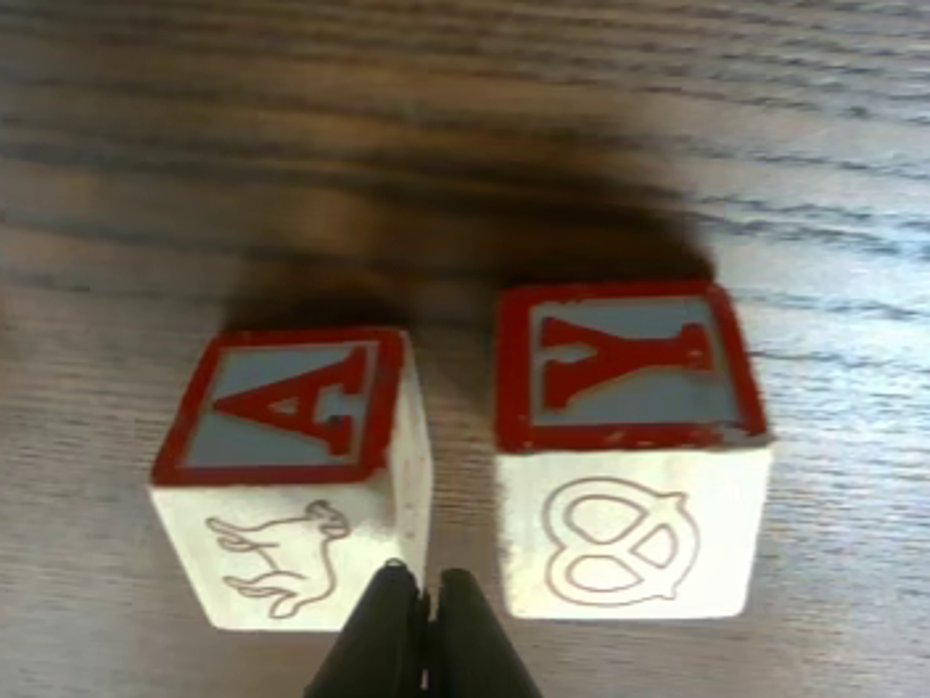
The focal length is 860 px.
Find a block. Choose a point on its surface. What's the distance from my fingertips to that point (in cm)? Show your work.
Where the fingertips would meet: pixel (418, 610), depth ≈ 9.5 cm
Block: pixel (289, 469), depth ≈ 10.2 cm
Forward = object depth - fingertip depth = 10.2 - 9.5 = 0.7 cm
Right of the fingertips ≈ -1.5 cm
Down from the fingertips ≈ -1.4 cm
Straight-line distance = √(forward² + right² + down²) = √(0.7² + (-1.5)² + (-1.4)²) = 2.2 cm
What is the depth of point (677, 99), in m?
0.098
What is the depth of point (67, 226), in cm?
11.7
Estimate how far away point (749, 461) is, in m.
0.089
